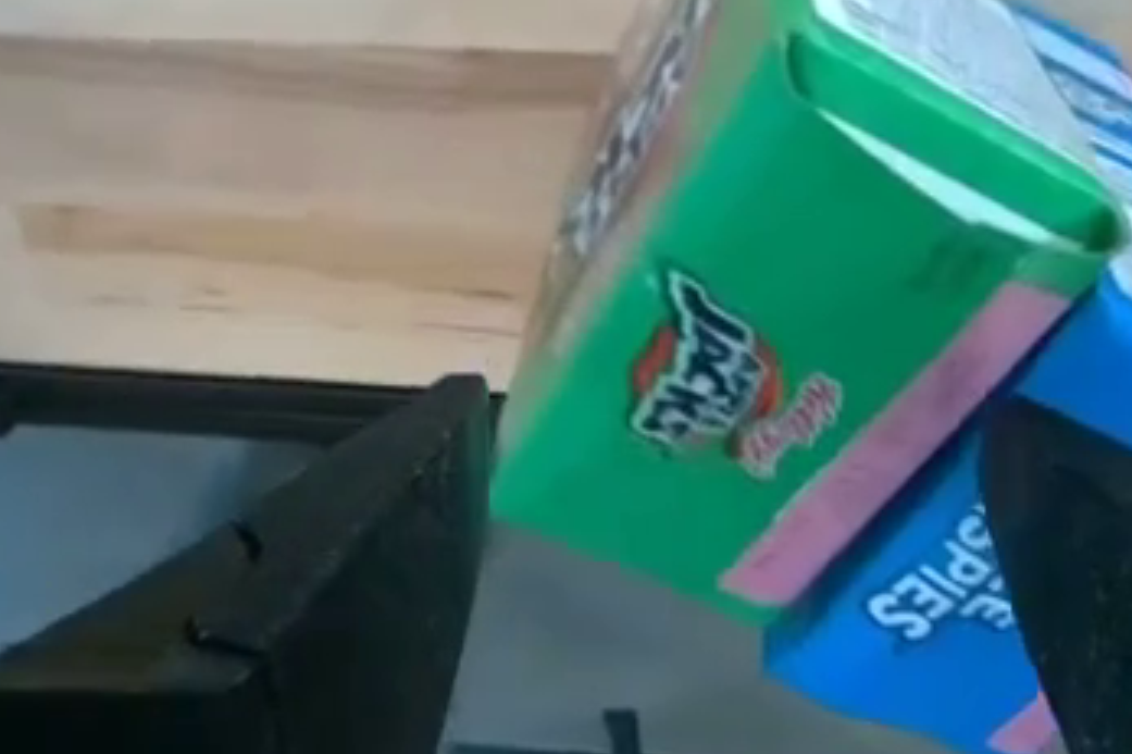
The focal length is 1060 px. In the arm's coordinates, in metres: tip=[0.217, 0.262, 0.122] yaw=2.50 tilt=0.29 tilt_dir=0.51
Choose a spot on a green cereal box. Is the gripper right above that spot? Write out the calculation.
Green cereal box: pixel (840, 223)
Spot straight below the gripper: (739, 401)
Offset right in the picture: about 0.009 m
Offset up in the picture: about 0.022 m
Picture right, in the arm's axes = (cos(yaw), sin(yaw)) = (cos(2.50), sin(2.50)) = (-0.801, 0.598)
Picture up, in the arm's axes = (-sin(yaw), cos(yaw)) = (-0.598, -0.801)
Move = offset right * picture right + offset up * picture up = 0.009 * (-0.801, 0.598) + 0.022 * (-0.598, -0.801) = (-0.020, -0.012) m
New position = tip + move = (0.217, 0.262) + (-0.020, -0.012) = (0.197, 0.250) m
Length of the move = sqrt((-0.020)^2 + (-0.012)^2) = 0.023 m
Lined up (within 0.02 m)? 0.023 >= 0.02, so no
